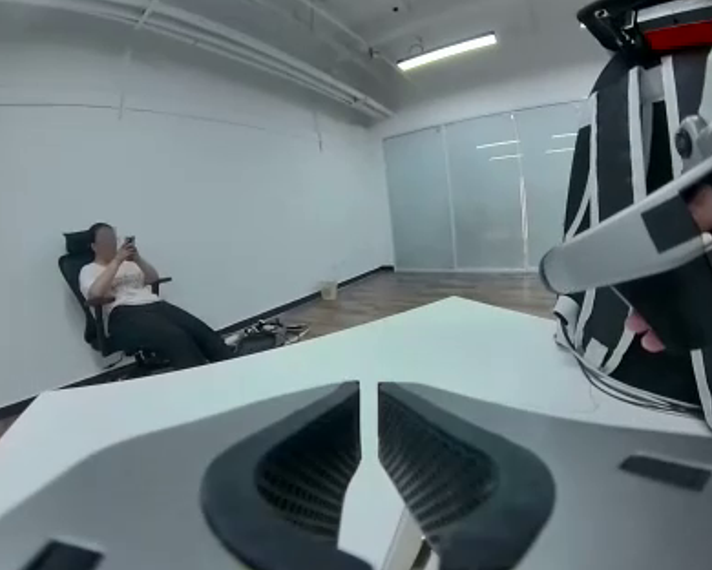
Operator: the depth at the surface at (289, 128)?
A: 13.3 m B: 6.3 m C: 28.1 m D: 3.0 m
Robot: D
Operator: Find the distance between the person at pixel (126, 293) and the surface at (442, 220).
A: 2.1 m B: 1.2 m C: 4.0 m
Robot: C
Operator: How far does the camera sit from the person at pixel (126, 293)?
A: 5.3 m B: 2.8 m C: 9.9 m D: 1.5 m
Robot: D
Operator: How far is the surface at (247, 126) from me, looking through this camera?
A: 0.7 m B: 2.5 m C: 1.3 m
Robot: B
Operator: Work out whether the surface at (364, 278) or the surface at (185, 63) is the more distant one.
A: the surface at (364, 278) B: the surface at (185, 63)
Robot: A
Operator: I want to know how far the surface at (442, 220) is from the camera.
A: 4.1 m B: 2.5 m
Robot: A
